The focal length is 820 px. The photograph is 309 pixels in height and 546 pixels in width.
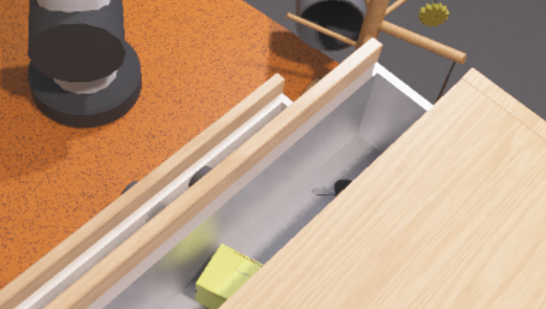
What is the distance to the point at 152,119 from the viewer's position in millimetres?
1011

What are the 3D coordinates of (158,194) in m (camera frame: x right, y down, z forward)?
(-0.113, 0.040, 0.820)

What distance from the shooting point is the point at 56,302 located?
575mm

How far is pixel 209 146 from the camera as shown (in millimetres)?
844

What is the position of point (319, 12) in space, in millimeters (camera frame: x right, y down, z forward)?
(61, -184, 1056)

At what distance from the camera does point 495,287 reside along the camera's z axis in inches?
23.28

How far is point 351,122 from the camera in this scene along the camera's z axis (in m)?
0.783

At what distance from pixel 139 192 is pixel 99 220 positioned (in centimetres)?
4.6

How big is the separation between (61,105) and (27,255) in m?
0.179

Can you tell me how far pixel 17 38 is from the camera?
41.64 inches

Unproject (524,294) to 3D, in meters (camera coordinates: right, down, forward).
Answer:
(0.183, 0.102, 0.590)

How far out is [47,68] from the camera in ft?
2.975

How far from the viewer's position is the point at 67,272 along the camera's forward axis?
0.768 metres

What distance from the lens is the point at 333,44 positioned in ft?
3.345
